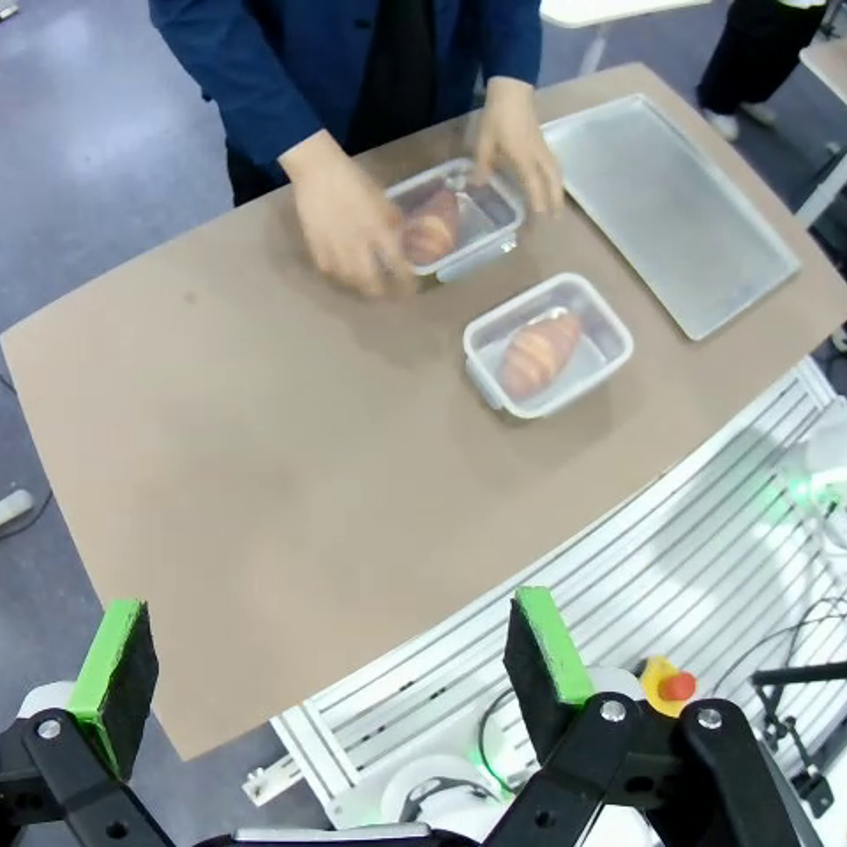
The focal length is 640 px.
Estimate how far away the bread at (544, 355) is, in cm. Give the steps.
True size ≈ 6.9 cm
Edges: (517, 332), (561, 370)
Apparent size = √((561 - 517)² + (370 - 332)²) = 58 px
Depth = focal length × true size / apparent size = 640 × 6.9 / 58 = 76.1 cm
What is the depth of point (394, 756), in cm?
73.6
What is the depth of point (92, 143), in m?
2.05
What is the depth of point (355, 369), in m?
0.76
